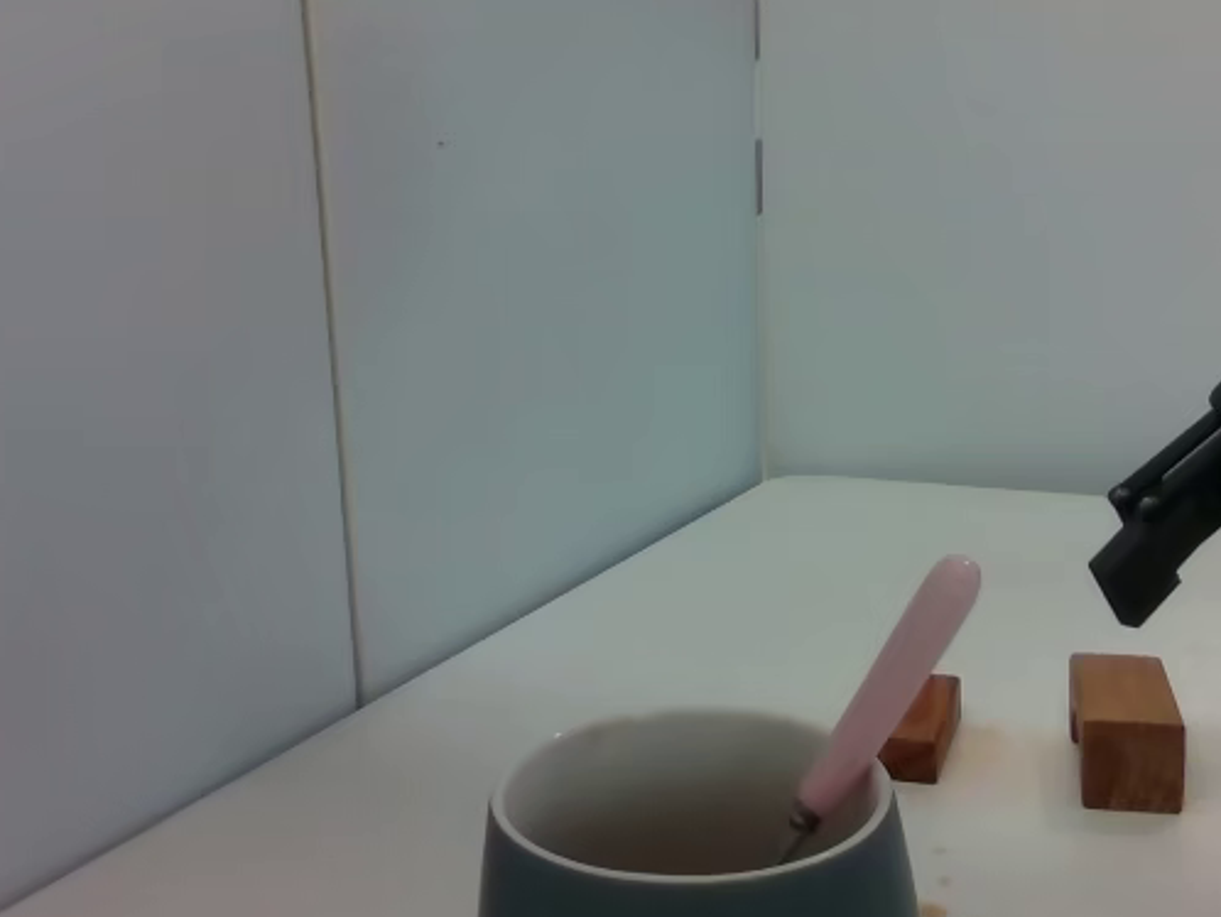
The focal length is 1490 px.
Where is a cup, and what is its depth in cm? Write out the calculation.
Pixel: (641, 910)
Opposite edges: (484, 871), (908, 871)
Size in the image = 908 - 484 = 424 px
Real size ≈ 7.9 cm
Distance from the camera = focal length * real size / size in the image = 1490 * 7.9 / 424 = 27.8 cm
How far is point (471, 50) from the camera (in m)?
0.606
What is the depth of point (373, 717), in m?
0.564
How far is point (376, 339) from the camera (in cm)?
56.5
